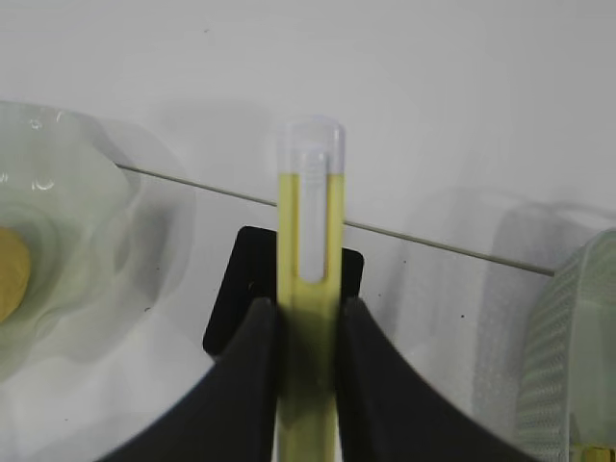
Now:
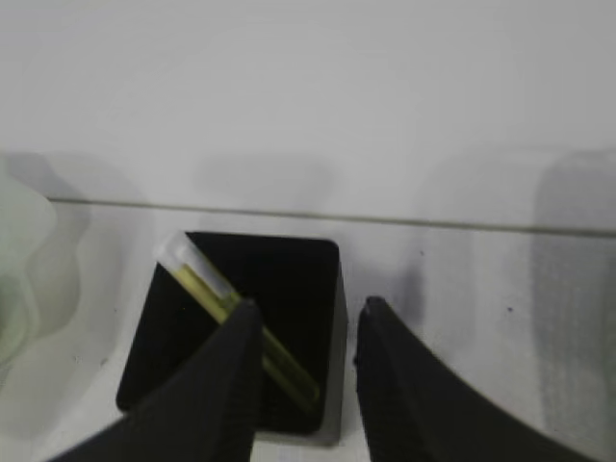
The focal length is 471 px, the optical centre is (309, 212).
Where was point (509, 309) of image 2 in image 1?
[462, 316]
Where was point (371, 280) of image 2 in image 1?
[363, 277]
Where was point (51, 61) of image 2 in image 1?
[107, 30]
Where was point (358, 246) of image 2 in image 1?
[357, 249]
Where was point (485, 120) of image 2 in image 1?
[470, 164]
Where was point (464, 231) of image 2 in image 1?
[439, 251]
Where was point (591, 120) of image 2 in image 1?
[549, 180]
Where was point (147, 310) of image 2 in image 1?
[223, 283]
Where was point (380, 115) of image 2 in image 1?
[389, 142]
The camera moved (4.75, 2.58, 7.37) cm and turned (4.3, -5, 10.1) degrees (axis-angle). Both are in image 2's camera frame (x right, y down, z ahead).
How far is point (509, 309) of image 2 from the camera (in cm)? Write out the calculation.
Same point in image 1: (462, 316)
Lens distortion: small
Without the rotation = (462, 316) rotated by (-4.3, 5, -10.1) degrees = (532, 324)
Shift in x = 532 - 509 = 23 px
Pixels from centre = 532 - 309 = 223 px
Depth = (focal length * move right - pixels from centre * move ahead) / shift = (471 * 4.75 - 223 * 7.37) / 23 = (2237.25 - 1643.51) / 23 = 593.74 / 23 = 25.8 cm
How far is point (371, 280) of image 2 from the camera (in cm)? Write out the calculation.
Same point in image 1: (363, 277)
Lens distortion: small
Without the rotation = (363, 277) rotated by (-4.3, 5, -10.1) degrees = (420, 300)
Shift in x = 420 - 371 = 49 px
Pixels from centre = 420 - 309 = 111 px
Depth = (focal length * move right - pixels from centre * move ahead) / shift = (471 * 4.75 - 111 * 7.37) / 49 = (2237.25 - 818.07) / 49 = 1419.18 / 49 = 29.0 cm
